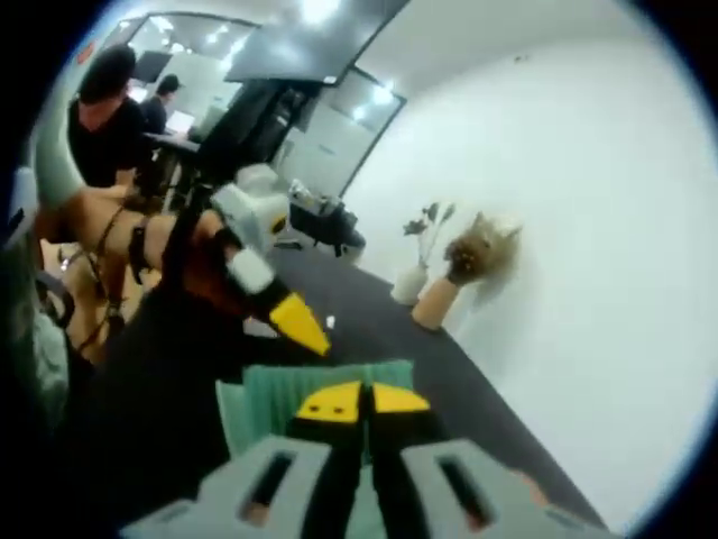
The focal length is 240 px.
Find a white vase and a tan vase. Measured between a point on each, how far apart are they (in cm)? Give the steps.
White vase: at (410, 283), depth ≈ 67.7 cm
Tan vase: at (434, 303), depth ≈ 58.9 cm
Gap across the image ≈ 7.0 cm
Depth gap = 67.7 − 58.9 = 8.8 cm
Total distance = √(gap across the image² + depth gap²) = √(7.0² + 8.8²) = 11.2 cm
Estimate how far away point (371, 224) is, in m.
1.525
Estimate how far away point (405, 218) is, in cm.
119.1
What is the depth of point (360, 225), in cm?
168.6
